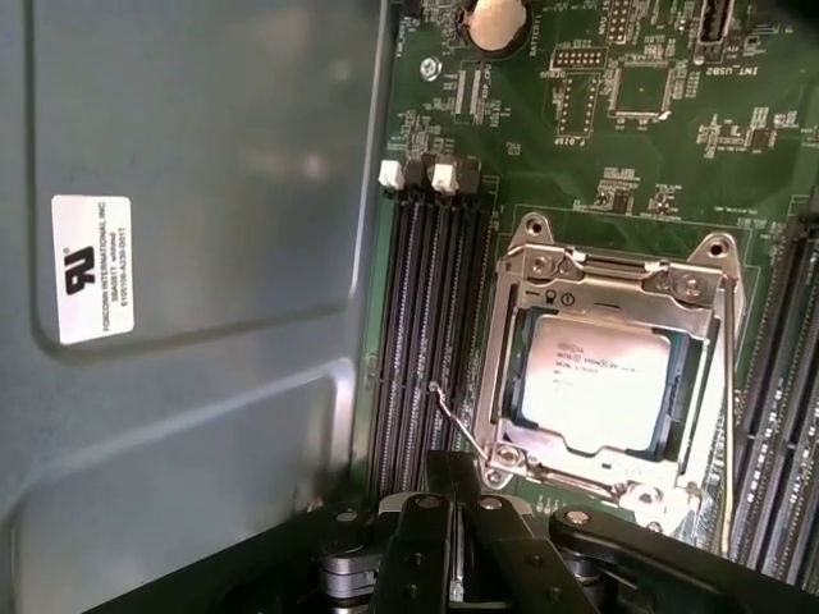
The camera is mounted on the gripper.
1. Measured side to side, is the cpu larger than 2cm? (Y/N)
Y
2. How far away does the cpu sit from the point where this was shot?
16.3cm
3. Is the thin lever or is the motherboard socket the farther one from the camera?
the thin lever
